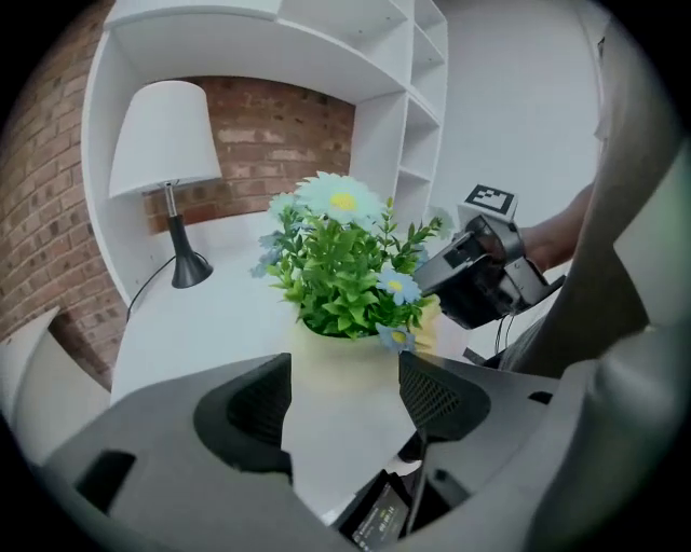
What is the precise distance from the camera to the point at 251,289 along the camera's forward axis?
10.93 inches

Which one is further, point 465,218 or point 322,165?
point 322,165

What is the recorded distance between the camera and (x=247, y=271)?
328 millimetres

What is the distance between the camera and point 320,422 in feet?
0.397

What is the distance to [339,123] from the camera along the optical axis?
1.770 feet

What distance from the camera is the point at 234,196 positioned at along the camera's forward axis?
1.487ft

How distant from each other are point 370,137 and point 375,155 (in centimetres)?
7.5

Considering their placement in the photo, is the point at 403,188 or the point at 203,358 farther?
the point at 403,188

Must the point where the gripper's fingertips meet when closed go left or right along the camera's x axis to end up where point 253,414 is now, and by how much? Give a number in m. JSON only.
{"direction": "left", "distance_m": 0.046}

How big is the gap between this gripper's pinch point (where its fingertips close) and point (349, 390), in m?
0.081

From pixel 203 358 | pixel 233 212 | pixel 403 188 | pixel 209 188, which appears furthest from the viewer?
pixel 403 188

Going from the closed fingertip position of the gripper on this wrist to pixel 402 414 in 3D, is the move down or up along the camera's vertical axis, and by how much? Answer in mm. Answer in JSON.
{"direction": "down", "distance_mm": 88}

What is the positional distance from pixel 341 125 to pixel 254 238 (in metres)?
0.593

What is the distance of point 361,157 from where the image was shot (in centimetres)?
53.7

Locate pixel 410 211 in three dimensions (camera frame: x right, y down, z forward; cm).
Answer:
(31.3, -30.5, 73.2)

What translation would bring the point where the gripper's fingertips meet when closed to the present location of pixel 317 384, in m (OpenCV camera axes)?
(-0.038, 0.063, 0.042)

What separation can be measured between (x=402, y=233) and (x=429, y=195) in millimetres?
216

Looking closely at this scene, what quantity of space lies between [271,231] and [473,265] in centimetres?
55.6

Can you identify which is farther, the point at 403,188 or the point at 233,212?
the point at 403,188

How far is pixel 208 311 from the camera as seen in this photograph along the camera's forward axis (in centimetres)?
21.8

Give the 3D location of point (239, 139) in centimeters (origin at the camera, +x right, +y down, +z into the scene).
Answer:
(-33.8, -42.8, 37.0)

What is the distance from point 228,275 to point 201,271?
6.1 centimetres

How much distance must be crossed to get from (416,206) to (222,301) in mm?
803

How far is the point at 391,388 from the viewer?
154mm

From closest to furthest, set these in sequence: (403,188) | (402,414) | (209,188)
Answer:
(402,414)
(209,188)
(403,188)

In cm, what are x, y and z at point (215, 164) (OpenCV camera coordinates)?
(-23.8, -20.1, 21.5)

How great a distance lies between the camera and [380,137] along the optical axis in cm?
44.8
